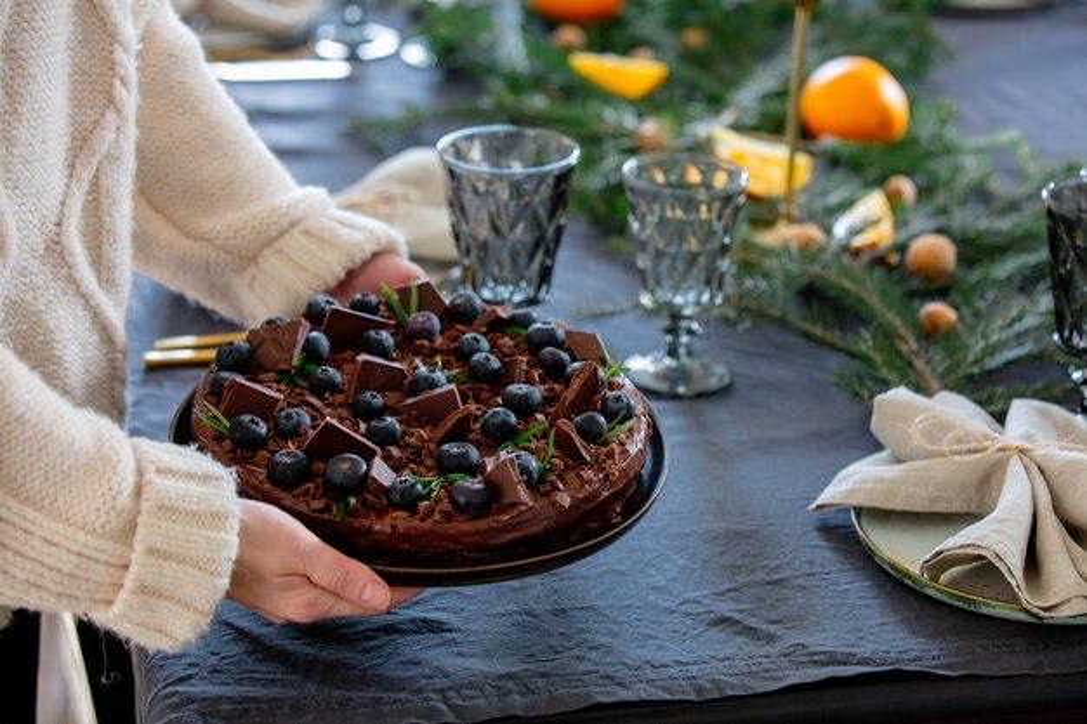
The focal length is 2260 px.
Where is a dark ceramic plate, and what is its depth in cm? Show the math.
Location: (518, 565)
Opposite edges: (171, 440), (632, 526)
Size in the image = √((632 − 171)² + (526 − 440)²) = 469 px
Physical size ≈ 23.6 cm
Distance from the camera = focal length × physical size / size in the image = 2260 × 23.6 / 469 = 113.7 cm
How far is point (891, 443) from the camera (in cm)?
126.7
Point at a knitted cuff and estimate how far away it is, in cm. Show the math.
Location: (176, 547)
Opposite edges: (160, 648), (193, 450)
Size in the image = √((193 − 160)² + (648 − 450)²) = 201 px
Physical size ≈ 9.7 cm
Distance from the camera = focal length × physical size / size in the image = 2260 × 9.7 / 201 = 109.1 cm
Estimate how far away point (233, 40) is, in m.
2.12
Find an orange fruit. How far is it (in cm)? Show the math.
Location: (855, 101)
Opposite edges: (801, 91), (909, 111)
Size in the image = √((909 − 801)² + (111 − 91)²) = 110 px
Physical size ≈ 8.7 cm
Distance from the camera = focal length × physical size / size in the image = 2260 × 8.7 / 110 = 178.7 cm
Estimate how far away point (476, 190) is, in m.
1.43
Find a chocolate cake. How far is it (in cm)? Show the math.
Location: (428, 426)
Opposite edges: (195, 401), (643, 450)
Size in the image = √((643 − 195)² + (450 − 401)²) = 451 px
Physical size ≈ 23.2 cm
Distance from the camera = focal length × physical size / size in the image = 2260 × 23.2 / 451 = 116.3 cm
